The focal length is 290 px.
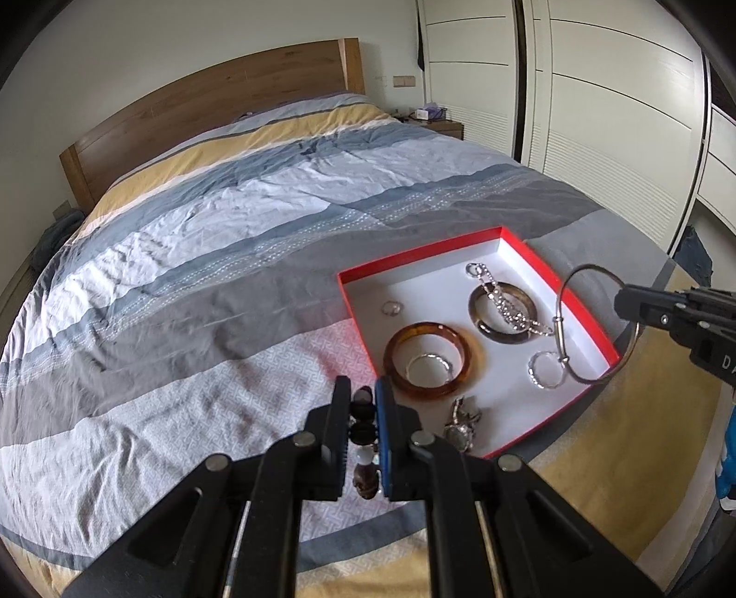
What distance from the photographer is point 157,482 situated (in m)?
0.163

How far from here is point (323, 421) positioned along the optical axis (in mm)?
86

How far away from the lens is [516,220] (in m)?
0.395

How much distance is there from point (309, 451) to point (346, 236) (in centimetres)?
35.6

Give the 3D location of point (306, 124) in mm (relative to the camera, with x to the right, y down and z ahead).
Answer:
(-268, -775, 1068)

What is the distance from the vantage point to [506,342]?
24.5 cm

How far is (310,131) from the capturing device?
1.050 metres

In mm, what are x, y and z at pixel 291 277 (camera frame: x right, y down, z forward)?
(-97, -28, 350)

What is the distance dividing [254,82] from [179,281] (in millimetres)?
1410

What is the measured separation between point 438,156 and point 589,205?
39.9 cm

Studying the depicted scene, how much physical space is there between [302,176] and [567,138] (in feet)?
3.909

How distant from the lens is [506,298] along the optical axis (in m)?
0.281

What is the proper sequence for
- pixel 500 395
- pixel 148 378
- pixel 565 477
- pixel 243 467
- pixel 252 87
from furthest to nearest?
pixel 252 87 → pixel 148 378 → pixel 500 395 → pixel 565 477 → pixel 243 467

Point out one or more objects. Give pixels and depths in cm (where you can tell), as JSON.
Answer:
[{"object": "grey-brown bangle", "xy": [501, 311]}, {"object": "bed", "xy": [191, 238], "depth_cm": 48.6}, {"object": "red-rimmed box", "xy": [416, 261], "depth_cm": 30.3}, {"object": "thin silver bangle", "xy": [594, 322]}, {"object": "small silver ring", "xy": [430, 365]}]

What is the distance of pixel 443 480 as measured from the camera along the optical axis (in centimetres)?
5.9

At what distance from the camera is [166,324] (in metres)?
0.309

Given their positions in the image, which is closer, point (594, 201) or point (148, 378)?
point (148, 378)

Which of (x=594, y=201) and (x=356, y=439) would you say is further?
(x=594, y=201)
